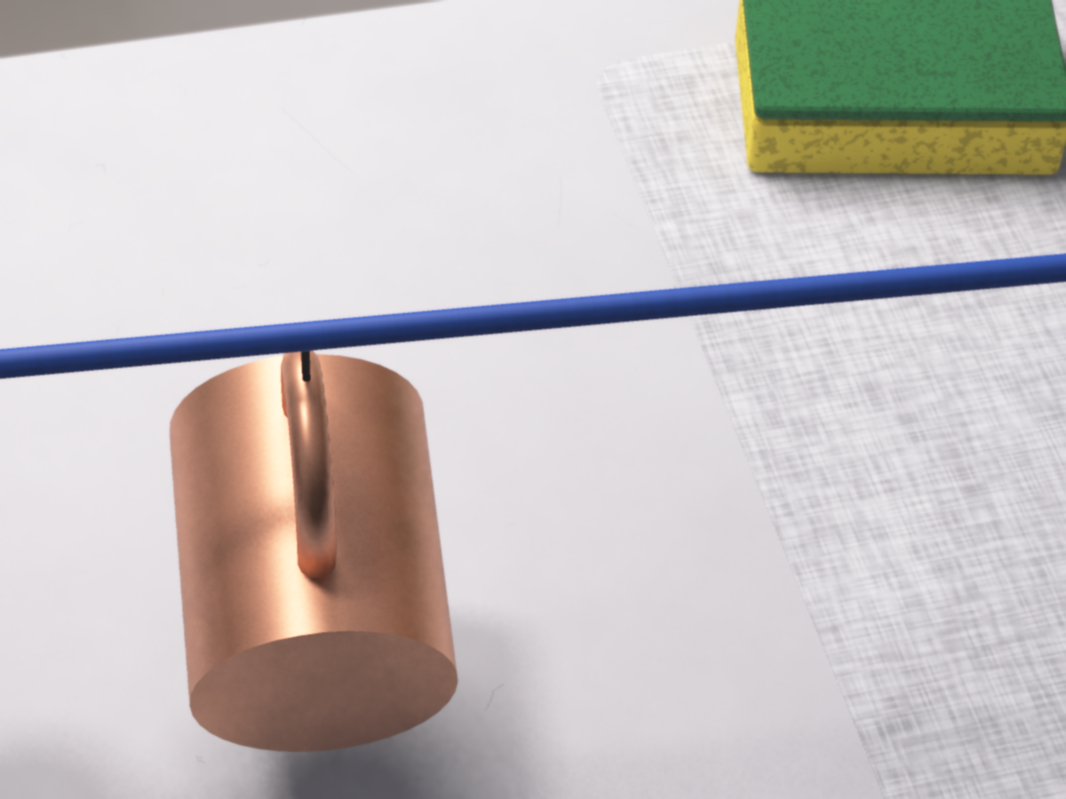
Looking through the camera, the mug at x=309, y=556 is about 74 cm away.
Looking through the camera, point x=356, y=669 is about 76 cm away.
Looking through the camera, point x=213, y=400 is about 79 cm away.
